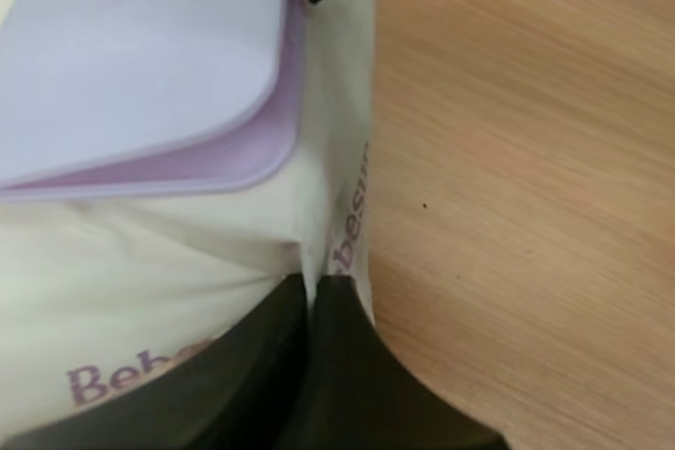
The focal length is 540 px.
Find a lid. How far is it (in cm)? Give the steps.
Location: (132, 34)
Edges: (0, 28), (300, 19)
Size in pixels = sqrt((300 - 0)^2 + (28 - 19)^2) = 300 px
True size ≈ 6.6 cm
Distance = focal length * true size / size in pixels = 540 * 6.6 / 300 = 11.9 cm
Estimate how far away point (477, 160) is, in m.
0.231
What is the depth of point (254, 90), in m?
0.095
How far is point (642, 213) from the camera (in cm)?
23.3
